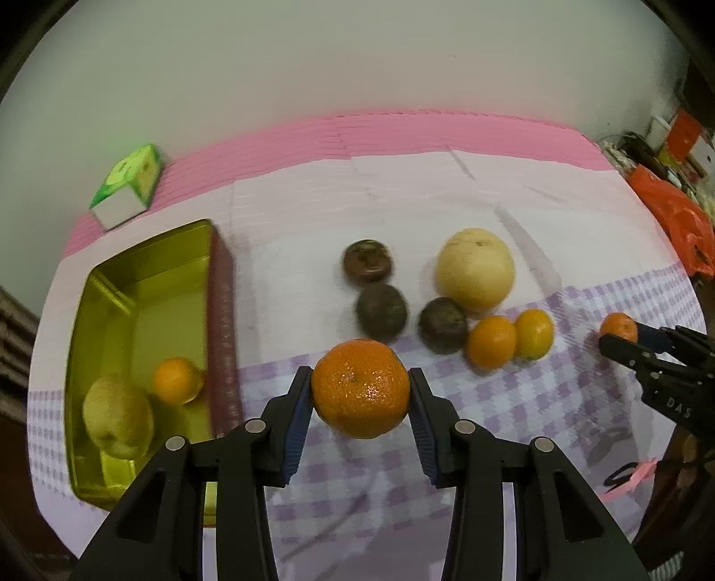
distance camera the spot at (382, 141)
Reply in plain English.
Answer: Looks like 33.5 cm.
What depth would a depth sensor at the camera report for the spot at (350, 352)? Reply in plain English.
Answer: 10.3 cm or so.
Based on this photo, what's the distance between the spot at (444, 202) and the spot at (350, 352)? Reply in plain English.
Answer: My estimate is 22.8 cm.
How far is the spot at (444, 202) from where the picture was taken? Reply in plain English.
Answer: 26.8 cm or so.
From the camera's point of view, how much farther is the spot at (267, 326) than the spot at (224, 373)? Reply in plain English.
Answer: Something like 4.4 cm.
